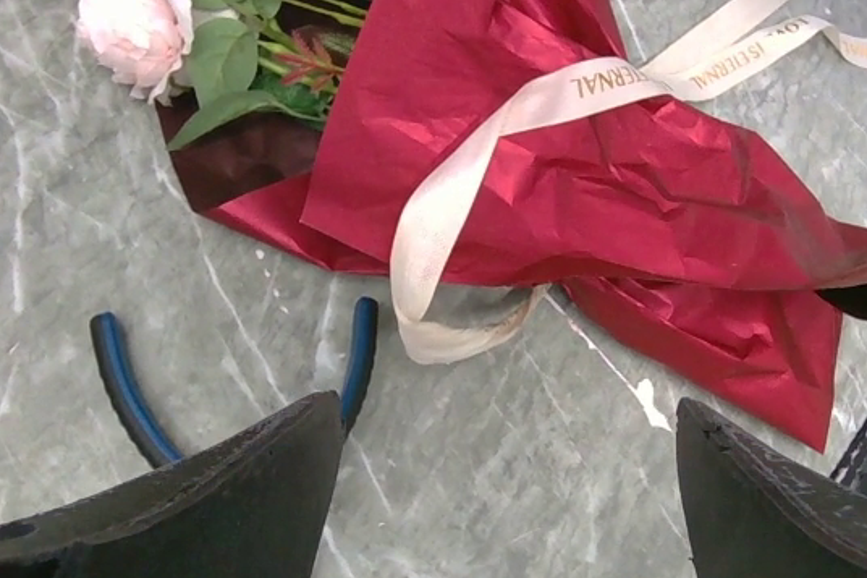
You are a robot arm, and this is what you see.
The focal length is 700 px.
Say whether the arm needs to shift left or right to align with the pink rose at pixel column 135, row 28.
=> Going by the photo, left.
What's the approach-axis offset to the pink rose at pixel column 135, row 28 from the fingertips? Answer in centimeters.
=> Around 19.8 cm forward.
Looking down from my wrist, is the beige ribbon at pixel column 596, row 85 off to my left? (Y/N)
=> N
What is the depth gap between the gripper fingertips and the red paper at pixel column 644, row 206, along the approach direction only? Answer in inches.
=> Around 7.4 in forward.
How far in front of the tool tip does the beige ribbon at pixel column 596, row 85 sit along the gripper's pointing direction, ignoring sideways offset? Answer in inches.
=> Close to 9.0 in.
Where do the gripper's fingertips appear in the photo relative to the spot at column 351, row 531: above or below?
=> In the photo, the gripper's fingertips are above the spot at column 351, row 531.
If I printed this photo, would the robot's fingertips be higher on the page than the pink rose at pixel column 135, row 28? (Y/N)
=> N.
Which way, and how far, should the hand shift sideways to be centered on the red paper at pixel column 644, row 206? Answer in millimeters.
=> About 59 mm right.
